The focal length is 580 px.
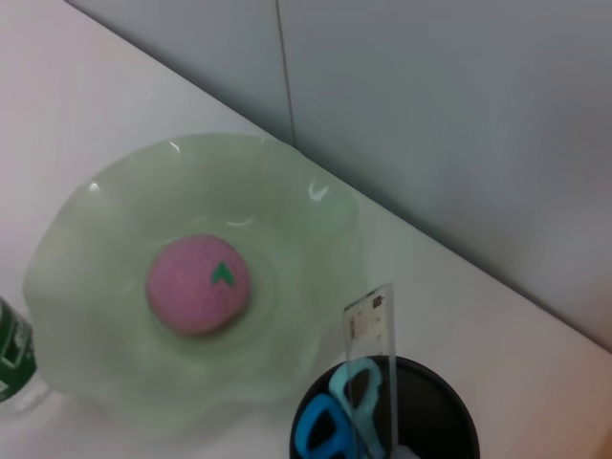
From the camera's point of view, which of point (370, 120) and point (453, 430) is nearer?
point (453, 430)

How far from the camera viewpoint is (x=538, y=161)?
1.067 ft

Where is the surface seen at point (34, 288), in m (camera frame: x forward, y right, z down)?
(0.370, -0.176, 0.036)

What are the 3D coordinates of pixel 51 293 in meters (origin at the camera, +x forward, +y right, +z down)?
(0.374, -0.167, 0.040)

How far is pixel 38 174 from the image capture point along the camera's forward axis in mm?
494

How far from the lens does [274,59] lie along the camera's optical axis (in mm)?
446

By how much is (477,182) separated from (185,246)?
0.628ft

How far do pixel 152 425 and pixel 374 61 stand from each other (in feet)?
0.864

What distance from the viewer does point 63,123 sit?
52.6cm

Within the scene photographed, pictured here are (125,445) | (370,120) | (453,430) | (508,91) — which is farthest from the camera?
(370,120)

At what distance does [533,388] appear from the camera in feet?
1.213

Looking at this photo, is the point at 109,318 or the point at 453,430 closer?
the point at 453,430

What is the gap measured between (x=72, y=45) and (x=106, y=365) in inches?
14.64

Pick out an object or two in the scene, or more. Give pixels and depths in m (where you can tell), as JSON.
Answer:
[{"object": "blue scissors", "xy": [335, 421], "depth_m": 0.264}, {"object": "clear ruler", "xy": [370, 363]}]

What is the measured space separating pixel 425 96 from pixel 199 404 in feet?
0.786

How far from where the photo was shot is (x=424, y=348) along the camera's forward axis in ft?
1.272

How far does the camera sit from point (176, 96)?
538mm

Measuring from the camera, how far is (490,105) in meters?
0.324
